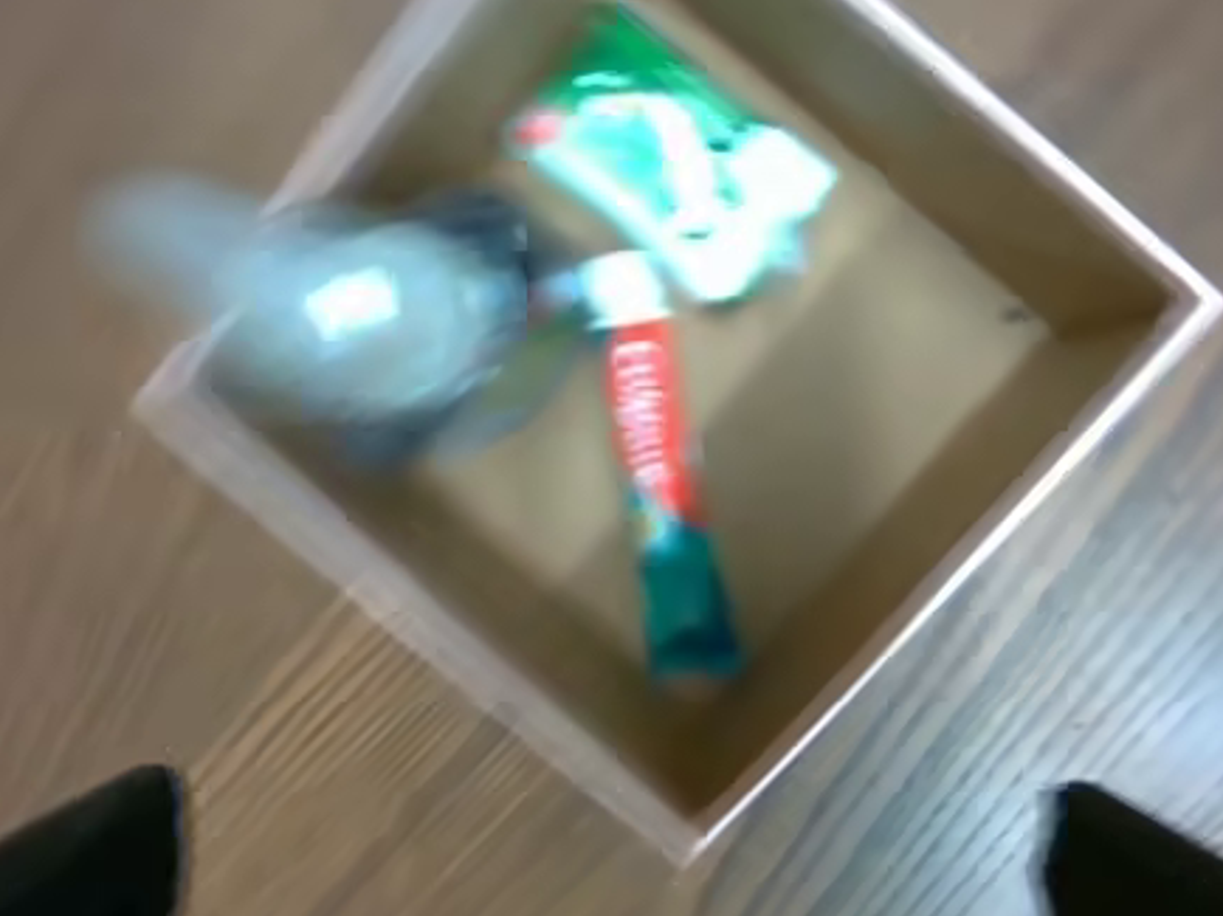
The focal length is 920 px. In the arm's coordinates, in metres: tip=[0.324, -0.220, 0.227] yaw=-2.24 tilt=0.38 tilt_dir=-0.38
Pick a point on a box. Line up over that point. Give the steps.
Box: pixel (959, 559)
Where the gripper would land: (689, 527)
Offset right in the image: about 0.069 m
Offset up in the image: about 0.006 m, after correcting for the viewing angle (in raw pixels, the point is below the landing spot)
Image right, in the arm's axes = (cos(yaw), sin(yaw)) = (cos(-2.24), sin(-2.24)) = (-0.620, -0.784)
Image up, in the arm's axes = (-sin(yaw), cos(yaw)) = (0.784, -0.620)
Move = offset right * image right + offset up * image up = 0.069 * (-0.620, -0.784) + 0.006 * (0.784, -0.620) = (-0.038, -0.058) m
New position = tip + move = (0.324, -0.220) + (-0.038, -0.058) = (0.286, -0.278) m
Distance to move = sqrt((-0.038)^2 + (-0.058)^2) = 0.069 m
Lined up before the move (within 0.02 m)? 0.069 >= 0.02, so no
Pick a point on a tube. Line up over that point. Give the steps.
Tube: pixel (655, 503)
Where the gripper would land: (689, 527)
Offset right in the image: about -0.012 m
Offset up in the image: about 0.008 m
Image right, in the arm's axes = (cos(yaw), sin(yaw)) = (cos(-2.24), sin(-2.24)) = (-0.620, -0.784)
Image up, in the arm's axes = (-sin(yaw), cos(yaw)) = (0.784, -0.620)
Move = offset right * image right + offset up * image up = -0.012 * (-0.620, -0.784) + 0.008 * (0.784, -0.620) = (0.014, 0.004) m
New position = tip + move = (0.324, -0.220) + (0.014, 0.004) = (0.338, -0.216) m
Distance to move = sqrt(0.014^2 + 0.004^2) = 0.015 m
Lined up before the move (within 0.02 m)? 0.015 < 0.02, so yes
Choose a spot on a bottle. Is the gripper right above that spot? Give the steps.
Bottle: pixel (364, 319)
Where the gripper would land: (689, 527)
Offset right in the image: about -0.054 m
Offset up in the image: about 0.057 m
Image right, in the arm's axes = (cos(yaw), sin(yaw)) = (cos(-2.24), sin(-2.24)) = (-0.620, -0.784)
Image up, in the arm's axes = (-sin(yaw), cos(yaw)) = (0.784, -0.620)
Move = offset right * image right + offset up * image up = -0.054 * (-0.620, -0.784) + 0.057 * (0.784, -0.620) = (0.078, 0.007) m
New position = tip + move = (0.324, -0.220) + (0.078, 0.007) = (0.402, -0.213) m
Distance to move = sqrt(0.078^2 + 0.007^2) = 0.078 m
Lined up (within 0.02 m)? 0.078 >= 0.02, so no
